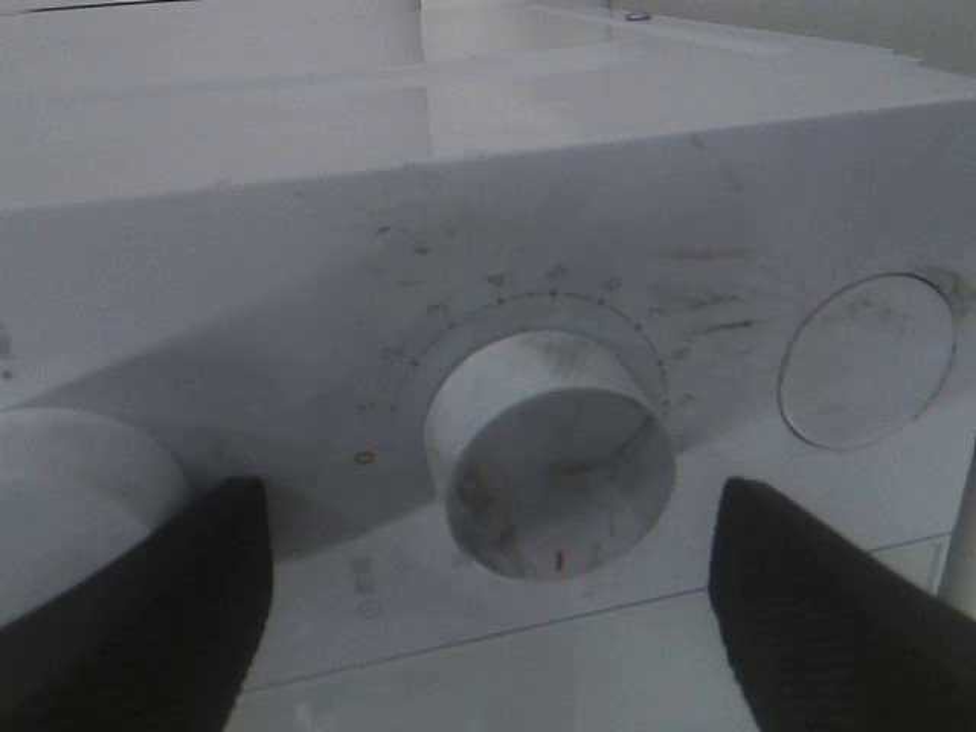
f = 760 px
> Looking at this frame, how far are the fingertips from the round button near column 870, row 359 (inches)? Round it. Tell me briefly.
Right now, the round button near column 870, row 359 is 3 in from the gripper tips.
